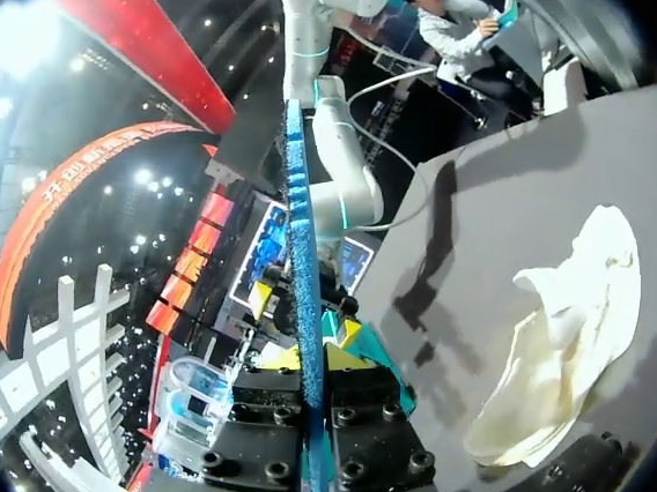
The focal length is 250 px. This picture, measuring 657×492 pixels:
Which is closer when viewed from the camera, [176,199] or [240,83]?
[240,83]

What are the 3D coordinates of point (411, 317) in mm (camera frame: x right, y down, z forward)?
(189, 161, 521)

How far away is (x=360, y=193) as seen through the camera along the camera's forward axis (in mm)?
433

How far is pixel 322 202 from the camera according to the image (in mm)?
427

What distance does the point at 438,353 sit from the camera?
37.4cm

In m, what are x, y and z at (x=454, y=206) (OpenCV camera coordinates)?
(0.317, -0.103, 0.557)

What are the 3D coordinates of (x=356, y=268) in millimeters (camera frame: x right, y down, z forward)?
(530, 420, 4556)

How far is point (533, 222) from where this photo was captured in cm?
28.8

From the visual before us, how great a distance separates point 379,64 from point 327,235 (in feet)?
7.352

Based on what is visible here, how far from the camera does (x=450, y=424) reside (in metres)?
0.254

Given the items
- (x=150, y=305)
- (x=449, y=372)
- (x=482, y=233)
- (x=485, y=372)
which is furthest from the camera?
(x=150, y=305)

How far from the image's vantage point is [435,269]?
522 mm

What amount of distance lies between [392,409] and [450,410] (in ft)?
1.083

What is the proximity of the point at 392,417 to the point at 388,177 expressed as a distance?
2466 mm

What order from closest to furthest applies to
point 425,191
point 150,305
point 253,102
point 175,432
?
point 425,191 → point 253,102 → point 175,432 → point 150,305

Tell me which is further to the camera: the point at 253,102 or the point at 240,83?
the point at 240,83

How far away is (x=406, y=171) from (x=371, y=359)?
2.244m

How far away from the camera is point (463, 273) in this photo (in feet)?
1.387

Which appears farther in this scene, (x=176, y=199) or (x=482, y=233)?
(x=176, y=199)

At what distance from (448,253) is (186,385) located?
595.3 cm

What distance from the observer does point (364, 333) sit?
1.997 feet

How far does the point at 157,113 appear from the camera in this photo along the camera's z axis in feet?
10.883

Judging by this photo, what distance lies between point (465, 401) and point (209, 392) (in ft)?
19.340
